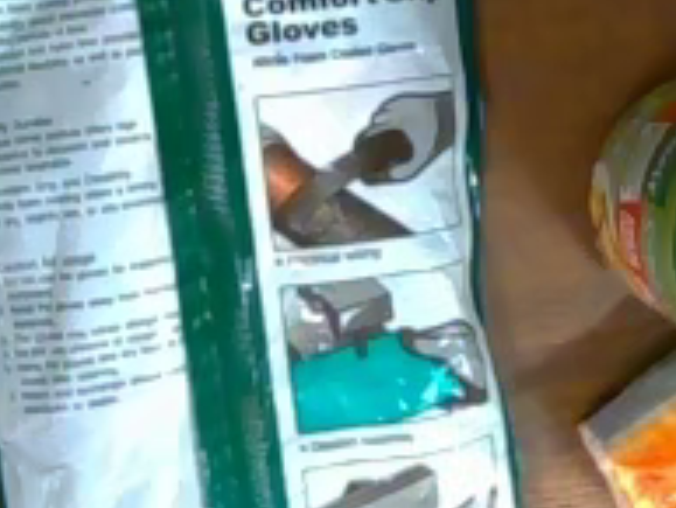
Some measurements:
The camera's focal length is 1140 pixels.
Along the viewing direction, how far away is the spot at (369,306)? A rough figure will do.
11 inches
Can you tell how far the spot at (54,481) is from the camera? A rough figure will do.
11 inches
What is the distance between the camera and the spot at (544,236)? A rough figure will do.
12 inches
